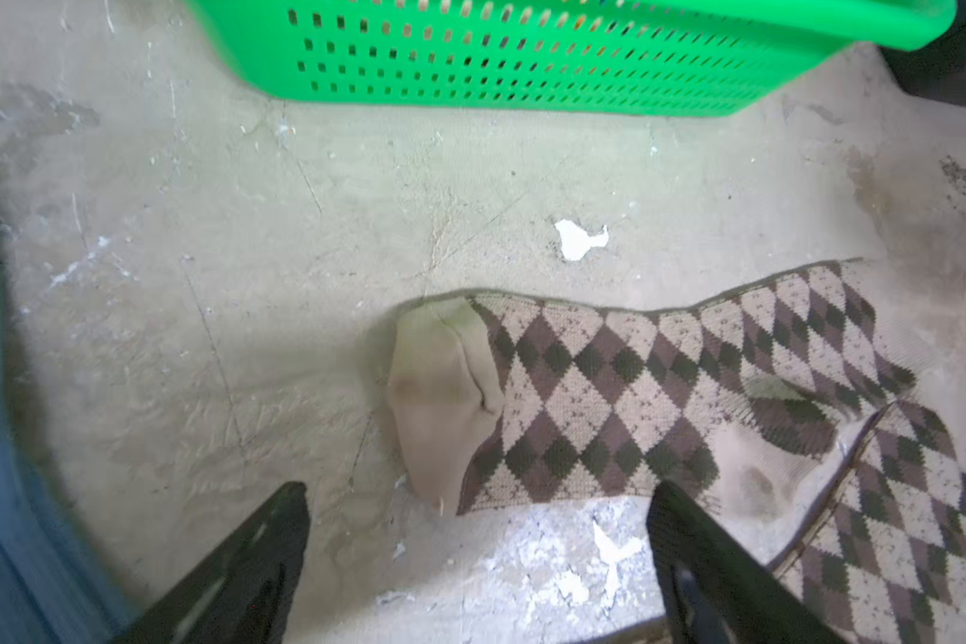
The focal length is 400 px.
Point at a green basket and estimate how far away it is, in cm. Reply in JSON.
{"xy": [638, 20], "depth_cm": 15.8}
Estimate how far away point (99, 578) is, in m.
0.111
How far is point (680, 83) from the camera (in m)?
0.205
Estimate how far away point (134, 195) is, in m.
0.149
